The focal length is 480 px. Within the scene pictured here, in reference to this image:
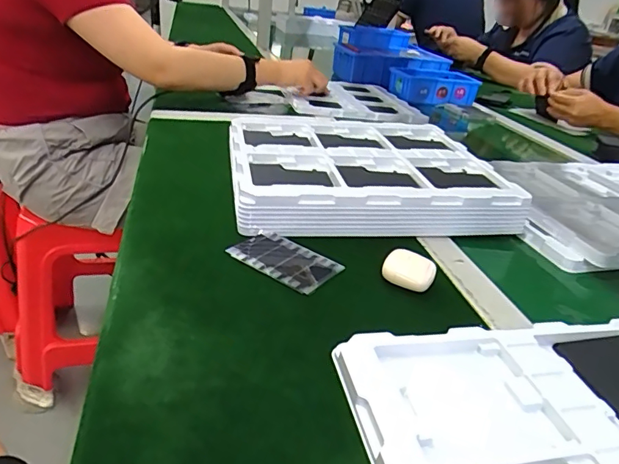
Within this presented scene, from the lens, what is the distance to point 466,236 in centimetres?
56.3

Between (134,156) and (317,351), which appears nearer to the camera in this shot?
(317,351)

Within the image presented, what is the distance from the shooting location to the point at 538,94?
1.299m

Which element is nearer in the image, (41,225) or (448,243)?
(448,243)

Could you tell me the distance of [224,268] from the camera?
0.446 metres

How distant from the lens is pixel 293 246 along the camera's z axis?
0.493 metres

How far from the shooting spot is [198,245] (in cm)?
47.4

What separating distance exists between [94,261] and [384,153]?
3.679 feet

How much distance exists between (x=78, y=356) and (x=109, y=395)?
0.947 metres

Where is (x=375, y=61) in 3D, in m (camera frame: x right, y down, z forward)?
(0.171, -0.443, 1.259)

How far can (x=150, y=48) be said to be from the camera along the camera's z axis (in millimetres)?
846

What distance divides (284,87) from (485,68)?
971 mm

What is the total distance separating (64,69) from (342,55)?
0.739m

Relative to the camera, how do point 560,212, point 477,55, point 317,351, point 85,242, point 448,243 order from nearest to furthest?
1. point 317,351
2. point 448,243
3. point 560,212
4. point 85,242
5. point 477,55

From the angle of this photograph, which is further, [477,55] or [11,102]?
[477,55]

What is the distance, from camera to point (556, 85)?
1.379 meters

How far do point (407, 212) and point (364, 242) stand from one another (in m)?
0.057

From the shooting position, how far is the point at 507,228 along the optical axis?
0.572 meters

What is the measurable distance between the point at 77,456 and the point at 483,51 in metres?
1.737

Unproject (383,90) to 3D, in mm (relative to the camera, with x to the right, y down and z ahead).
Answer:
(187, -360, 1230)

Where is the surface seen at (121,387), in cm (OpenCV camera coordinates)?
(-11.8, 9.8, 30.3)

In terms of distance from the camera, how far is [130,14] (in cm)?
83.2

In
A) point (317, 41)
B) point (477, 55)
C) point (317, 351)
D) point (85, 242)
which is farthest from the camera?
point (317, 41)
